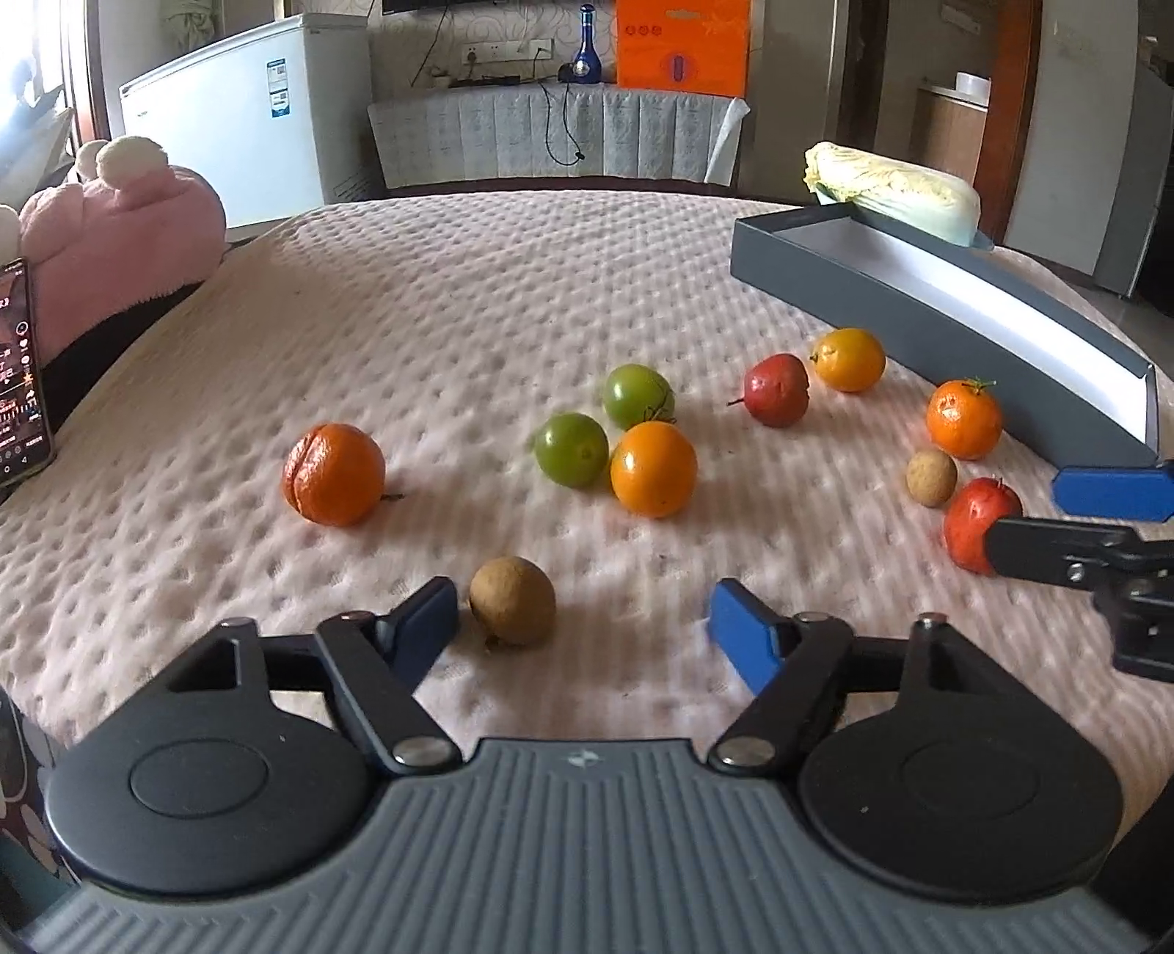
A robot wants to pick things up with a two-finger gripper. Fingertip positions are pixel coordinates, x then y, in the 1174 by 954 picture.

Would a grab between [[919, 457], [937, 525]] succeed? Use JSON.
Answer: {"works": false, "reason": "blocked"}

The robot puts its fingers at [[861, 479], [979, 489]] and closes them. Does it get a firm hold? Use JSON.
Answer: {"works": true}

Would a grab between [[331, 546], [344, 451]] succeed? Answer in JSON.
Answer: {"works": true}

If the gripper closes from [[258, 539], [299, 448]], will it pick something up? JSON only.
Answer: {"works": false, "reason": "slips"}

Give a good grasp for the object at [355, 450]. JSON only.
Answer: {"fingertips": [[255, 482], [440, 456]]}

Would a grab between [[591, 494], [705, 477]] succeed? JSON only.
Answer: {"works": true}

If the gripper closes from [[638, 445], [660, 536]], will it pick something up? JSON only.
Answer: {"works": true}

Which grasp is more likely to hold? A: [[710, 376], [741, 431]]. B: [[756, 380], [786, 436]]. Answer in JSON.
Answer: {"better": "B", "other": "slips"}

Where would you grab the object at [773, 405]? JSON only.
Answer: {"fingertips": [[741, 366], [805, 455]]}

